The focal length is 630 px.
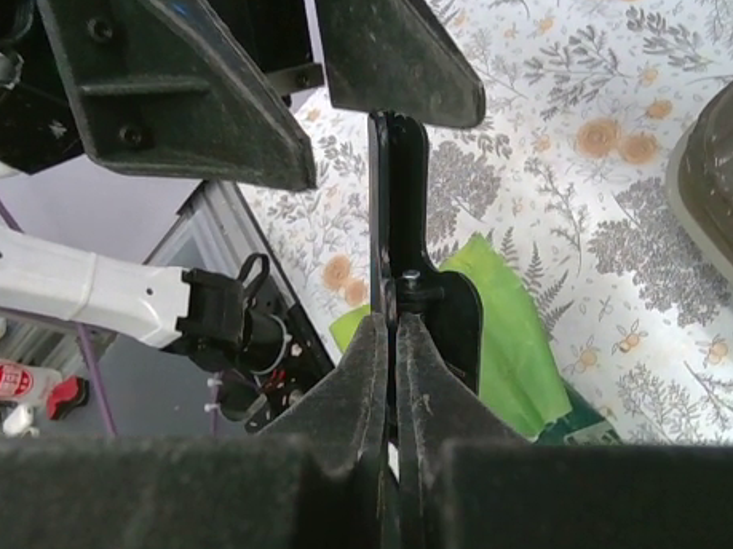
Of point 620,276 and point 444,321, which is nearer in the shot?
point 444,321

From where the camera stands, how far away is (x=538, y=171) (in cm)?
57.1

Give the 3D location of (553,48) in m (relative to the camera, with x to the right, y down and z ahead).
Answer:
(0.187, -0.226, 0.608)

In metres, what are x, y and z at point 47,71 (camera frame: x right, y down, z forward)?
(-0.138, -0.088, 0.273)

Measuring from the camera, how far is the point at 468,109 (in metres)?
0.17

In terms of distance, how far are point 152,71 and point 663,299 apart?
0.42 m

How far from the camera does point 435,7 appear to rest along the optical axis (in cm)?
73.7

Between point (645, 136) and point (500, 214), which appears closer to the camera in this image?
point (645, 136)

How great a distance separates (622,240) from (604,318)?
6.7 centimetres

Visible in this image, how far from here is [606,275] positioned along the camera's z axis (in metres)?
0.50

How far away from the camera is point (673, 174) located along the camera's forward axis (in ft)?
1.41

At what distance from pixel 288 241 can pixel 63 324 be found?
1.222ft

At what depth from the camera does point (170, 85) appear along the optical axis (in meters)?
0.16

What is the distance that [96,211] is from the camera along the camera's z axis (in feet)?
2.84

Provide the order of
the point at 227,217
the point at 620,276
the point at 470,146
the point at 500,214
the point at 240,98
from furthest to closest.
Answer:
1. the point at 227,217
2. the point at 470,146
3. the point at 500,214
4. the point at 620,276
5. the point at 240,98

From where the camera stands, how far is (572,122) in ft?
1.86

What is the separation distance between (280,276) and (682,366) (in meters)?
0.45

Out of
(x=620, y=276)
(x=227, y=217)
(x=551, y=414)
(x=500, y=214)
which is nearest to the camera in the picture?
(x=551, y=414)

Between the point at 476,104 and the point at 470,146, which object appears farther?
the point at 470,146

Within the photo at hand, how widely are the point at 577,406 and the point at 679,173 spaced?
176 millimetres

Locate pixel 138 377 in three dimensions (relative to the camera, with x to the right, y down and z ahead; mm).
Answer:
(-304, 137, 859)

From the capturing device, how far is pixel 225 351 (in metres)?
0.62

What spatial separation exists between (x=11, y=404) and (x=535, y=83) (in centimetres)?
96.2
